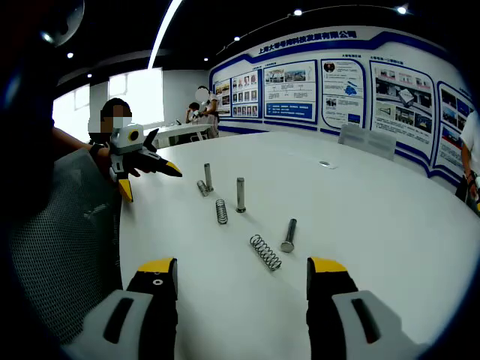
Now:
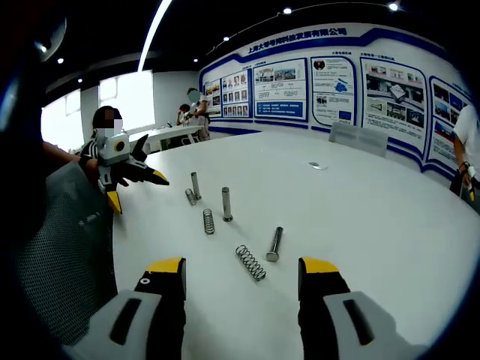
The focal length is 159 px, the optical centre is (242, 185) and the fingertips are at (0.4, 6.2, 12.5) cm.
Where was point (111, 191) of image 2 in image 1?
[123, 179]
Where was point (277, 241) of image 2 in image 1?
[290, 232]
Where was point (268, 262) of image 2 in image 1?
[283, 253]
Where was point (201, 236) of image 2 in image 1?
[213, 226]
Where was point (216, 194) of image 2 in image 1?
[228, 187]
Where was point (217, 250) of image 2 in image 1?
[229, 240]
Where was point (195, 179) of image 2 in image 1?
[208, 170]
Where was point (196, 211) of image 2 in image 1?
[209, 201]
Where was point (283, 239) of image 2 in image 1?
[297, 231]
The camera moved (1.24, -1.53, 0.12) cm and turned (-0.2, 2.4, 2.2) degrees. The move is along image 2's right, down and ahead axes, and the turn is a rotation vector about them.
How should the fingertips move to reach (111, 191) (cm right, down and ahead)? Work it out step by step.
Match in image 1: (123, 179)
Lens distortion: too large to triangulate
Depth by eye: about 20.8 cm
Right of the camera: about -23.1 cm
Down from the camera: about 1.1 cm
Offset = (right, down, depth) - fingertips = (-23.1, 1.1, 20.8) - (0.4, 6.2, 12.5) = (-23.5, -5.1, 8.3) cm
If I closed now, would that point be between the fingertips? no
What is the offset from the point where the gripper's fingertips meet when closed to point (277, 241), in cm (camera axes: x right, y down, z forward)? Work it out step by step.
Match in image 1: (290, 232)
Lens distortion: small
Without the rotation = (290, 232) rotated by (0.2, -2.4, -2.2) degrees = (285, 229)
Parallax in y = 229 - 241 = -12 px
Pixels from centre = 229 - 185 = 44 px
Depth = (focal length * move down - pixels from centre * move ahead) / parallax = (159 * (-1.53) - 44 * 0.12) / (-12) = (-243.27 - 5.28) / (-12) = -248.55 / (-12) = 20.7 cm
Right of the camera: about 4.8 cm
Down from the camera: about 7.7 cm
Offset = (right, down, depth) - fingertips = (4.8, 7.7, 20.7) - (0.4, 6.2, 12.5) = (4.4, 1.5, 8.2) cm
If I closed now, would that point be between the fingertips? no
